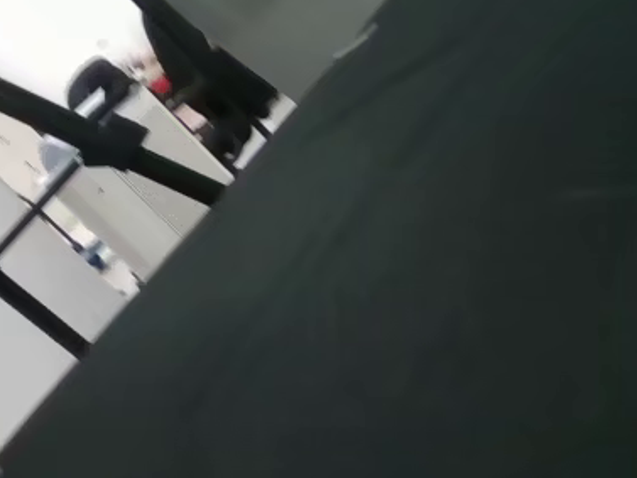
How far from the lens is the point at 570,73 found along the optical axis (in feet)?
1.126

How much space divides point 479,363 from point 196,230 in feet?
1.358

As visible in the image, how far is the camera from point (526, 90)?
36.4cm

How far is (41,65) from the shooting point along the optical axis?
6579 mm

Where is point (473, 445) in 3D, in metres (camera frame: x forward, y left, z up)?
(0.212, -0.031, -0.041)

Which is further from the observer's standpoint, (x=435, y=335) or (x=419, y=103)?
(x=419, y=103)

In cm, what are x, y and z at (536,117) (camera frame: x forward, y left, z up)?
(33.5, -7.0, 3.9)

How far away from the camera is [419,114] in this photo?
1.478 ft

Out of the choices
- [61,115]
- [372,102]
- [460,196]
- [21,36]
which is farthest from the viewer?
[21,36]

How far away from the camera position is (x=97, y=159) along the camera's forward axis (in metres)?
0.707

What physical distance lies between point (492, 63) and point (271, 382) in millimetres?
176

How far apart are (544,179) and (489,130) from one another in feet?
0.244

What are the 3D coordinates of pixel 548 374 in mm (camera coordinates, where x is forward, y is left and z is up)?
(212, -46, -27)

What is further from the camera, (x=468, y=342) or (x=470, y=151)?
(x=470, y=151)

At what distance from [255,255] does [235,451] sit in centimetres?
17.7

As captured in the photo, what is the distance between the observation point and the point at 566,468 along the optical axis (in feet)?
0.604

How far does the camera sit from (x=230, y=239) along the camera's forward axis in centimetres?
53.7

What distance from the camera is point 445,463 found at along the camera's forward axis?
21.4 centimetres

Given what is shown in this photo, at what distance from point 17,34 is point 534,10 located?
6569 millimetres

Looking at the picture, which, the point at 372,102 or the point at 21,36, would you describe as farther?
the point at 21,36

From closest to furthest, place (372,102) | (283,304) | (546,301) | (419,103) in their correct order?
(546,301) → (283,304) → (419,103) → (372,102)

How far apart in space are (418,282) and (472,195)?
1.54 inches

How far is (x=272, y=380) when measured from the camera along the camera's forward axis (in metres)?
0.326
